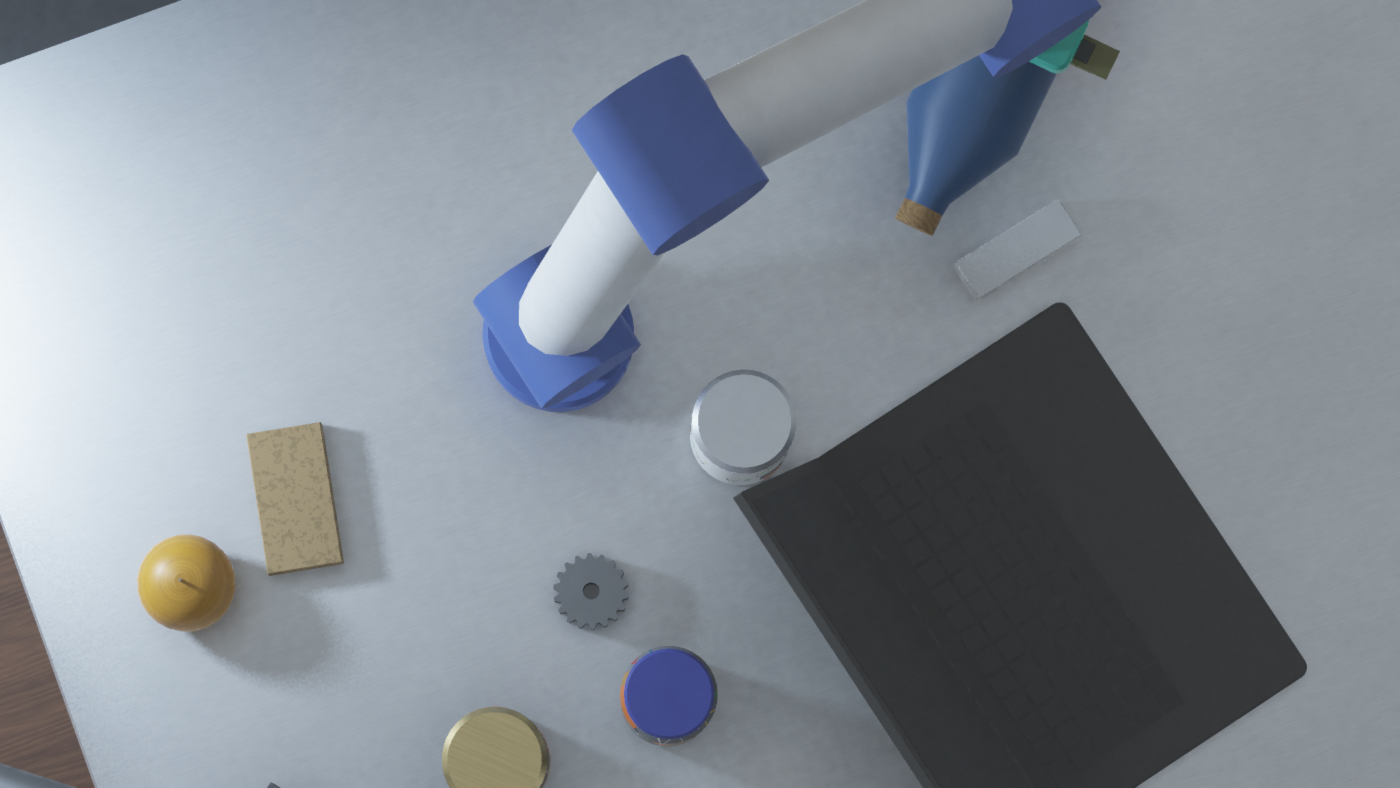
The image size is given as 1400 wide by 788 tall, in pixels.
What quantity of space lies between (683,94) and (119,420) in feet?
2.335

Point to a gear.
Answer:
(583, 578)

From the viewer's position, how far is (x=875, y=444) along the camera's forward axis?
9.831 feet

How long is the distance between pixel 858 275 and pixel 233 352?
1.516 ft

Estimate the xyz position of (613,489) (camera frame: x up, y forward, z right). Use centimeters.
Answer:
(-7.0, 300.2, -6.3)

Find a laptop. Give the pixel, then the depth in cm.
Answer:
(1024, 576), 298.8 cm

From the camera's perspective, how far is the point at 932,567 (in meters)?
2.987

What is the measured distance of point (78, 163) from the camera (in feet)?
9.908

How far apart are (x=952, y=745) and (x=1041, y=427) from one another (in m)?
0.268

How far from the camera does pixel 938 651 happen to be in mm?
2966

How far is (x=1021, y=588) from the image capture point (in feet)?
9.798

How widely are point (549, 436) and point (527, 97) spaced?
25.2cm

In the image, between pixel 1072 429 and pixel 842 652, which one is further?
pixel 1072 429

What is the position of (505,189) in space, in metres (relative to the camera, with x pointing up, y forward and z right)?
(0.151, 3.023, -0.143)

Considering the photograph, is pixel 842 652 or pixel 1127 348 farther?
pixel 1127 348

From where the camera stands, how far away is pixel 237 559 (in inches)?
117.81

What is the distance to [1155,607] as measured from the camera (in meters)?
2.988

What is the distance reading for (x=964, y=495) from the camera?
299.3cm
